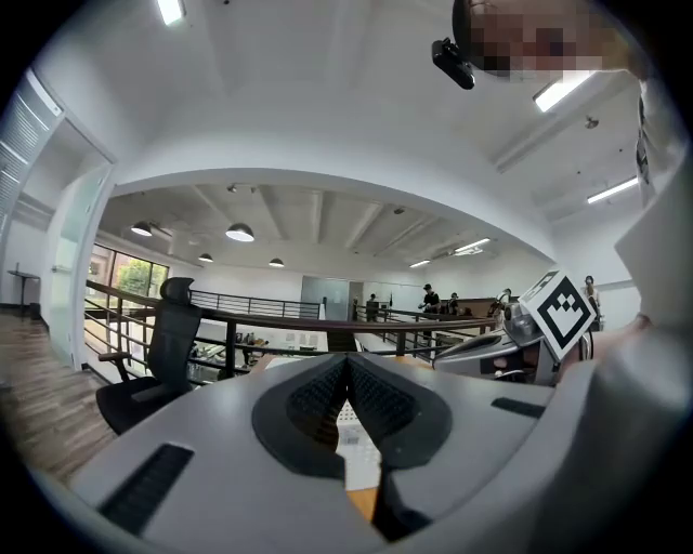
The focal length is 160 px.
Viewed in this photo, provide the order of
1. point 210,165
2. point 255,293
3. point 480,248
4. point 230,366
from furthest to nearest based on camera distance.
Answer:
point 255,293
point 480,248
point 210,165
point 230,366

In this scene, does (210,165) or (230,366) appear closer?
(230,366)

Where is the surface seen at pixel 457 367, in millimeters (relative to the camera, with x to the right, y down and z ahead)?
(128, 106, 148)

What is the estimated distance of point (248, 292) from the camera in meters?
6.339

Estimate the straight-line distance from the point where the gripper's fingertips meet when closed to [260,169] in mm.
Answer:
1556

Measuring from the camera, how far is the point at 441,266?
6.026 metres

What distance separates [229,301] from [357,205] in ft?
21.230

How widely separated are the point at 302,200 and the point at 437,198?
369.6 cm

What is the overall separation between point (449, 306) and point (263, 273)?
7.201m

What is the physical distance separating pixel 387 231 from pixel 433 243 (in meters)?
1.803

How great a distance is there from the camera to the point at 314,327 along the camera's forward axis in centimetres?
109.9

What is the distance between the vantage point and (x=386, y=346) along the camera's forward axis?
402.1cm

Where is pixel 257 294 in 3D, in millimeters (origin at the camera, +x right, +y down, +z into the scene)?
(-3689, 883, 6417)

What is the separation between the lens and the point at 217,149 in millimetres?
1090

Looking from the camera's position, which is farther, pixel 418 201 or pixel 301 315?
pixel 301 315

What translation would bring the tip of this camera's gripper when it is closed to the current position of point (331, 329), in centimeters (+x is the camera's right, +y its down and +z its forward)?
(-9.6, 34.2, 101.3)

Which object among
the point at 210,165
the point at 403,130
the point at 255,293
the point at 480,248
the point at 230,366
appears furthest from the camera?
the point at 255,293

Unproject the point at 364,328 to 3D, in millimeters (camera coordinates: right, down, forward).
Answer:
(150, 405, 1172)

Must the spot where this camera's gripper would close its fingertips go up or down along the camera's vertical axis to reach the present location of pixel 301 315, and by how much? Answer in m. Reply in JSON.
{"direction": "down", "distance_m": 1.736}

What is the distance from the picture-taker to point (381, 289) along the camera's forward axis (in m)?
6.396

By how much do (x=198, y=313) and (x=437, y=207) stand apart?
2.202 meters

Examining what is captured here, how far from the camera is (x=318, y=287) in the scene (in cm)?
709.3

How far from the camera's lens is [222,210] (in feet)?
13.404

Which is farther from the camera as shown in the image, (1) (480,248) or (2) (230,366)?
(1) (480,248)

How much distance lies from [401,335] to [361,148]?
1759mm

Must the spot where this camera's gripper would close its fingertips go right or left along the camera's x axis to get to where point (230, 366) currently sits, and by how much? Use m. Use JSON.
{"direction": "left", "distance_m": 0.801}

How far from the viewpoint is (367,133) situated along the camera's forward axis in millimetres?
1431
